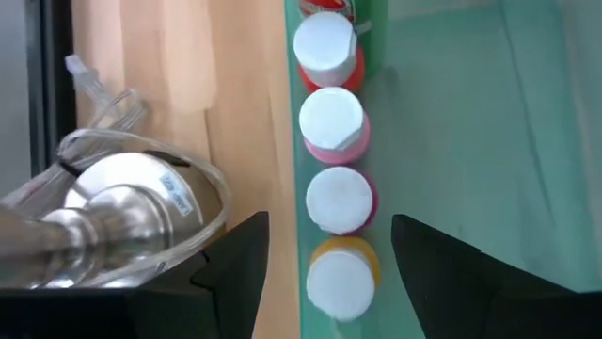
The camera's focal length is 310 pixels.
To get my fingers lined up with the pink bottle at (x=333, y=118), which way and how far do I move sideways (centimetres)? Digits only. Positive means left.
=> -0.2
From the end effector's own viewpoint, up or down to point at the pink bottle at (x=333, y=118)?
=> up
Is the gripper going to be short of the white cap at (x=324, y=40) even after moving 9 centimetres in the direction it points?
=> no
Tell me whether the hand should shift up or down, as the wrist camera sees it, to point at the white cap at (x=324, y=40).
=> up
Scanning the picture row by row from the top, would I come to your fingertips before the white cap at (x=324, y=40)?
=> no
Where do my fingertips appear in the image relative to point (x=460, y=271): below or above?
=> above
